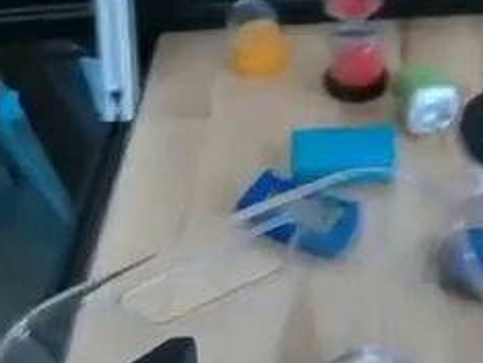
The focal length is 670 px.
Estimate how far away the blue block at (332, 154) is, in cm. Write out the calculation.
Real size ≈ 6.1 cm
Edges: (291, 155), (394, 153)
Apparent size = √((394 - 291)² + (155 - 153)²) = 103 px
Depth = focal length · real size / apparent size = 670 · 6.1 / 103 = 39.7 cm
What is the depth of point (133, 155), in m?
0.436
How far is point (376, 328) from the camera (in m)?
0.334
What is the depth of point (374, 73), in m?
0.448
